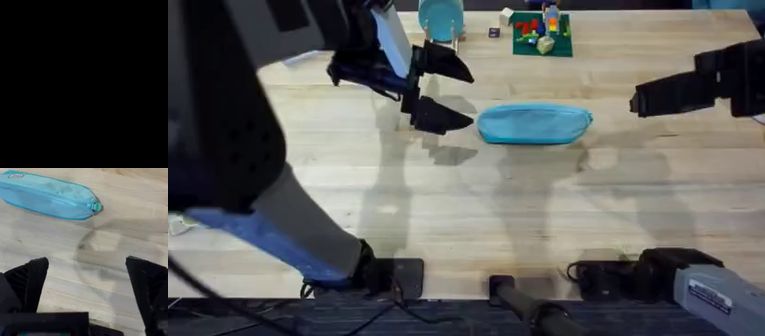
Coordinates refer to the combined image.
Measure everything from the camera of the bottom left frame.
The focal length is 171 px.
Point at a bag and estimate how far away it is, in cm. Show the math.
Pixel: (44, 199)
Edge pixels: (38, 212), (47, 177)
Size in pixels = sqrt((47 - 38)^2 + (212 - 177)^2) = 36 px
Actual size ≈ 7.9 cm
Distance = focal length * actual size / size in pixels = 171 * 7.9 / 36 = 37.5 cm
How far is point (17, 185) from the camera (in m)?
0.340
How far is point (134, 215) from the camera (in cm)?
40.8
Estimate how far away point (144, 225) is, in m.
0.410
